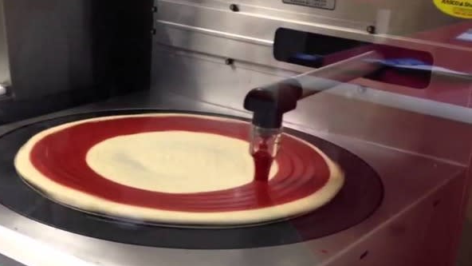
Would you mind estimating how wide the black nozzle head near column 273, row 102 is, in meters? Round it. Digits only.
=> 0.04
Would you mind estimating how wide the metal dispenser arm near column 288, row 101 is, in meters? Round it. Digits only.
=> 0.03
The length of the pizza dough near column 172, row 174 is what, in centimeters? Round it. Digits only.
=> 35
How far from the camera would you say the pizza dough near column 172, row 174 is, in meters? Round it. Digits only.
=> 1.07
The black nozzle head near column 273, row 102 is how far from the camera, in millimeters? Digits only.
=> 1008
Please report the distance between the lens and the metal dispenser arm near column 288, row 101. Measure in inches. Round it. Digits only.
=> 41
